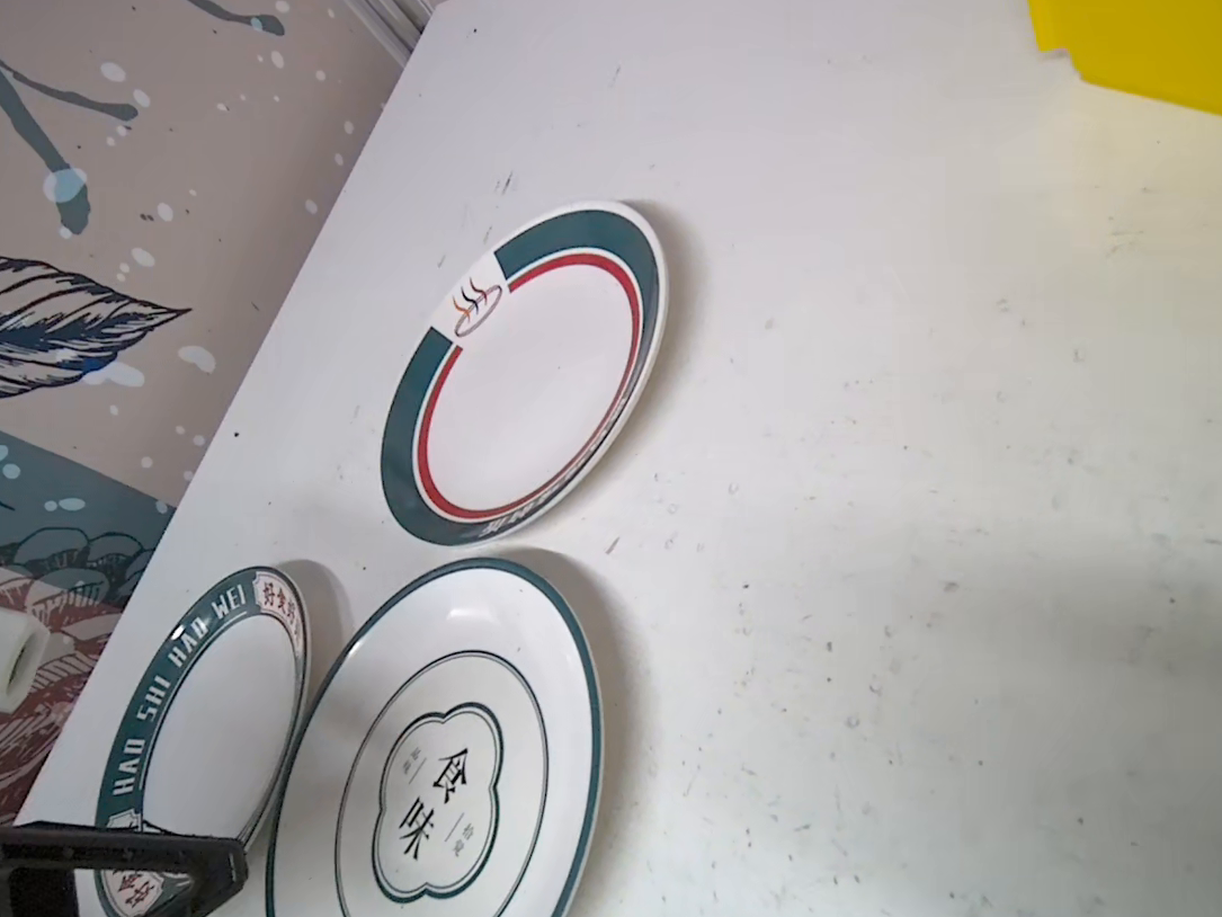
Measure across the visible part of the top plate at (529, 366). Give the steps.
Physical span ≈ 17.7 cm
Edge pixels: (436, 542), (616, 203)
Apparent span = sqrt((616 - 436)^2 + (542 - 203)^2) = 384 px
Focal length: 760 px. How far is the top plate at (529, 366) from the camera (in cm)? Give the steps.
Distance = focal length * physical span / apparent span = 760 * 17.7 / 384 = 35.0 cm
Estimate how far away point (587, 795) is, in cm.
26.0
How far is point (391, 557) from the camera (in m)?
0.397
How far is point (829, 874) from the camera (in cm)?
22.0
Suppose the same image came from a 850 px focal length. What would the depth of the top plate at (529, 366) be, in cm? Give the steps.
Distance = focal length * physical span / apparent span = 850 * 17.7 / 384 = 39.2 cm
